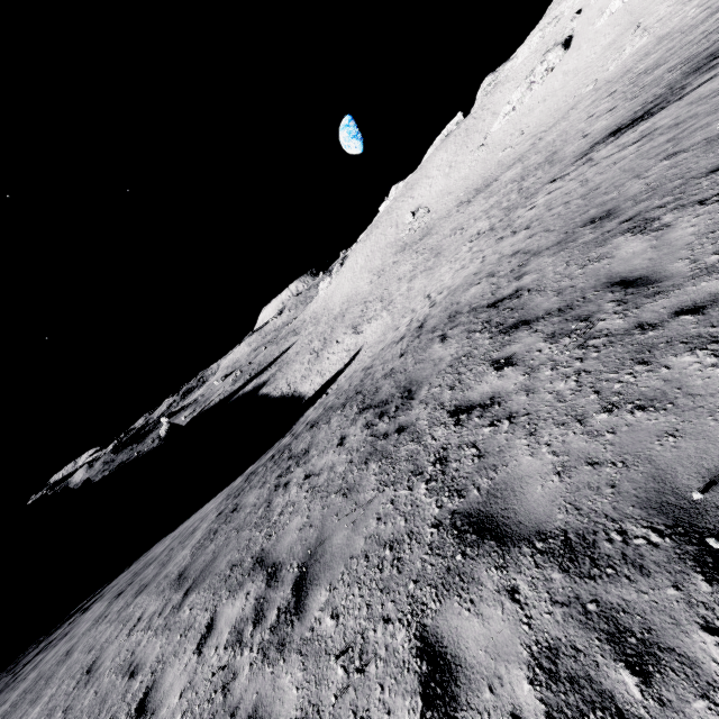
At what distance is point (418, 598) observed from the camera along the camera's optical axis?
10.1 feet

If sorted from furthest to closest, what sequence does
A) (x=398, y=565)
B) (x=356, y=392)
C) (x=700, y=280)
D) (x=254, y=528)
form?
(x=356, y=392), (x=254, y=528), (x=700, y=280), (x=398, y=565)

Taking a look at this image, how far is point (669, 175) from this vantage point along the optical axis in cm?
721

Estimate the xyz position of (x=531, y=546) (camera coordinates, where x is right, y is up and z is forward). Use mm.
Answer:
(1314, -1425, 2738)

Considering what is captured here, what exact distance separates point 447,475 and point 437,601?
149cm

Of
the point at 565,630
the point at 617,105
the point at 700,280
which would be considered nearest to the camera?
the point at 565,630

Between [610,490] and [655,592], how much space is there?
30.5 inches

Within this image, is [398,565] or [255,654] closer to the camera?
[398,565]

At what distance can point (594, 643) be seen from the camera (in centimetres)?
202

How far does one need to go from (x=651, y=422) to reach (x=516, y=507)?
4.21 feet

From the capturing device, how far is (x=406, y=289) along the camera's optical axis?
126 ft

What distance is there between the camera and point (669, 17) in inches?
1220

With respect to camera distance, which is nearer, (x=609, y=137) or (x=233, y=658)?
(x=233, y=658)

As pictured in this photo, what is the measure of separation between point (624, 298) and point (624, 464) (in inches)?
114

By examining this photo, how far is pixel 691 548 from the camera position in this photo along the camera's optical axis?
6.77 ft

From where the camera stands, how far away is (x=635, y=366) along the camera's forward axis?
11.7 feet

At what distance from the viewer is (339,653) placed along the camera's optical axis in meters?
3.19

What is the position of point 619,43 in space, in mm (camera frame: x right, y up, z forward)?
(26745, 32521, 36969)

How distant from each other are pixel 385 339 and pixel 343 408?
52.2ft

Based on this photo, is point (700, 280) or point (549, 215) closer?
point (700, 280)

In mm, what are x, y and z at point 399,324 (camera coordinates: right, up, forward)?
(2983, 2647, 26891)

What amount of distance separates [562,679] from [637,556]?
84cm

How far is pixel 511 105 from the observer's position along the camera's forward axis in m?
52.5
